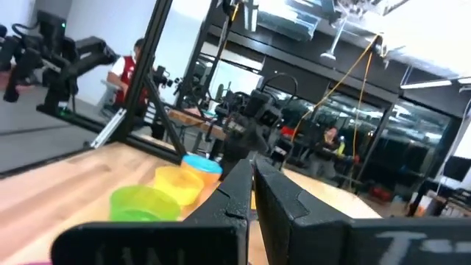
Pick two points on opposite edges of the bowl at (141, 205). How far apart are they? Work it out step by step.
True size ≈ 11.1 cm
Opposite edges: (110, 203), (176, 203)
Size in the image = 176 - 110 = 66 px
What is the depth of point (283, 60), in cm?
445.4
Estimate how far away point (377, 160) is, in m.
4.410
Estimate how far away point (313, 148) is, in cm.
456.5
